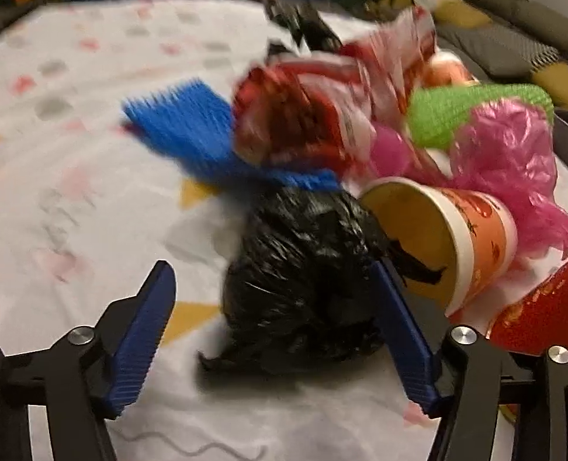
Input: How far off is the orange cup at pixel <458, 243> from whoever took this picture?
Options: 0.067 meters | 0.125 meters | 0.446 meters | 0.237 meters
Output: 0.125 meters
Input: Kindly provide the distance between the orange cup at pixel <458, 243> and the spot at <200, 94>.
Options: 0.235 meters | 0.112 meters | 0.493 meters | 1.034 meters
Output: 0.235 meters
Input: Let me know the depth of the crumpled black bag at pixel <305, 279>.
Options: 0.201 meters | 0.119 meters
Output: 0.119 meters
Input: Quick one: the spot at <275, 203> nearer the lens than the spot at <399, 9>?
Options: No | Yes
Output: Yes
Input: Length of the straight line joining the crumpled black bag at pixel <305, 279> and the spot at <328, 279>, in metres?
Output: 0.007 meters.
Input: Looking at this photo, what's the depth of the spot at <183, 343>?
Options: 0.084 meters | 0.150 meters | 0.047 meters
Output: 0.150 meters
Input: Order the spot at <162, 11> and the spot at <200, 94> by distance to the camera: which is closest?
Options: the spot at <200, 94> | the spot at <162, 11>
Output: the spot at <200, 94>
